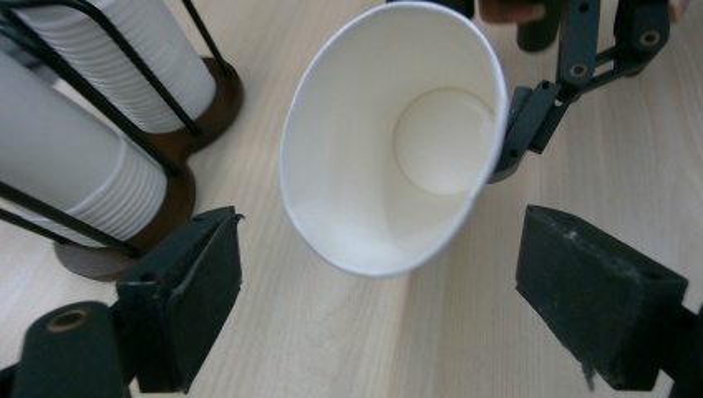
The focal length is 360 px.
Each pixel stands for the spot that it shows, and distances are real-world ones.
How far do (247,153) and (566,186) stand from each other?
0.732 feet

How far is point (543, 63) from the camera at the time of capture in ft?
0.893

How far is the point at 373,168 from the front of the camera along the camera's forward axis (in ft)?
0.492

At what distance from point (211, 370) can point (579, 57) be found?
234 millimetres

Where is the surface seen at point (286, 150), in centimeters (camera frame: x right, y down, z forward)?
(-2.3, -1.7, 12.6)

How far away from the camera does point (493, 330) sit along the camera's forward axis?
19.0cm

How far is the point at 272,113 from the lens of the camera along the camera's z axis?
0.296m

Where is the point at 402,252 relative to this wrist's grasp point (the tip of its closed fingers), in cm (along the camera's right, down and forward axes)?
(0.8, 1.1, 1.1)

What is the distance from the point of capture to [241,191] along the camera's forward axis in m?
0.263

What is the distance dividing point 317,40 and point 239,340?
261 millimetres

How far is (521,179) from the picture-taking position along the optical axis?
229 millimetres

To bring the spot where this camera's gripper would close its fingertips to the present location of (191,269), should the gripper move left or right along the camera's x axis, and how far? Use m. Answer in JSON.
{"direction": "left", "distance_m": 0.042}

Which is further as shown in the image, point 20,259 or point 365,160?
point 20,259

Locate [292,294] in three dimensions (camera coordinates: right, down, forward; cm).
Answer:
(-3.6, 5.8, 21.9)

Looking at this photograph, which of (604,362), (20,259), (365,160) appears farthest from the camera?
(20,259)

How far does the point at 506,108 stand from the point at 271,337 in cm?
17.8

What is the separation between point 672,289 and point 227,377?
20.7 cm

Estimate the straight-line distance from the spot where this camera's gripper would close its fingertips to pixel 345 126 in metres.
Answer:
0.045

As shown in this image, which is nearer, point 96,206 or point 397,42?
point 397,42

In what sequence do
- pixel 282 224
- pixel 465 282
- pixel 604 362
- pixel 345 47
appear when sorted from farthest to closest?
1. pixel 282 224
2. pixel 465 282
3. pixel 345 47
4. pixel 604 362

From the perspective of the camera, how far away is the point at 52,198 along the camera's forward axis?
196mm

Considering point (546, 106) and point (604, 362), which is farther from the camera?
point (546, 106)

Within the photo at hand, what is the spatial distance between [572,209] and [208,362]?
23.3cm

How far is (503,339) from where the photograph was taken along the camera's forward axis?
0.188 m

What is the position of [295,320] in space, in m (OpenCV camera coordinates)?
(-0.033, 0.071, 0.211)

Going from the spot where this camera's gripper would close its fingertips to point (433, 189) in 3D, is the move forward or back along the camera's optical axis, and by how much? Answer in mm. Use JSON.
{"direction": "forward", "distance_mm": 39}

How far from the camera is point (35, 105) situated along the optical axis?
178 millimetres
